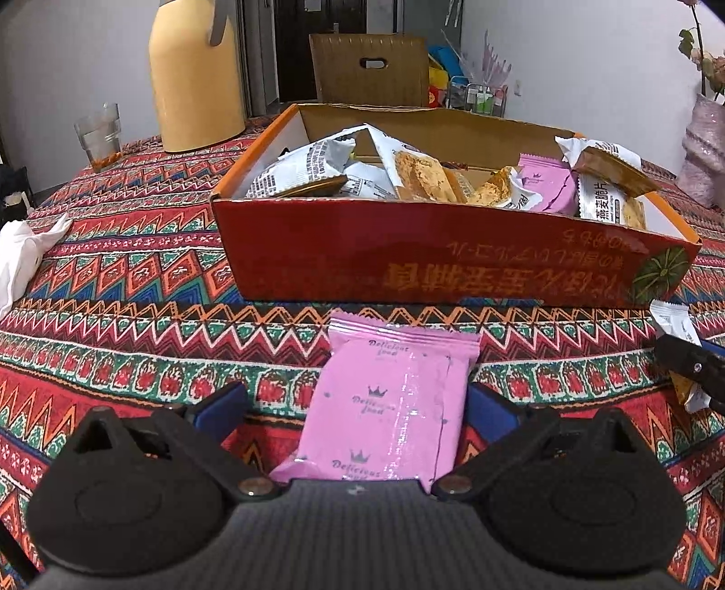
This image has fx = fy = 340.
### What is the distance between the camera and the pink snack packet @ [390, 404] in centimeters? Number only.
12.7

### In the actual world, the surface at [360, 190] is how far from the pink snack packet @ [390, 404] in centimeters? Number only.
11.7

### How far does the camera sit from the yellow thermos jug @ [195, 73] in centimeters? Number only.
35.1

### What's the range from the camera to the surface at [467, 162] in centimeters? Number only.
34.7

